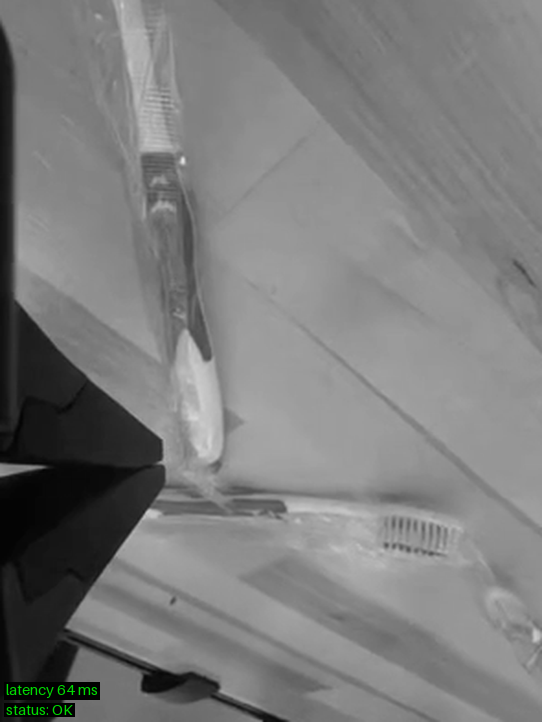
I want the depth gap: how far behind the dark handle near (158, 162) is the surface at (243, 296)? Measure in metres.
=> 0.029
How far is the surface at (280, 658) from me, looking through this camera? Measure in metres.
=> 0.347
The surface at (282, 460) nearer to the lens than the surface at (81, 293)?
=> no
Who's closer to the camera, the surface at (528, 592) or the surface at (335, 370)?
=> surface at (335, 370)
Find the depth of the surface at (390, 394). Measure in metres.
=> 0.186
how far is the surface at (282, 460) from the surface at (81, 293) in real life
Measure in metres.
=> 0.091
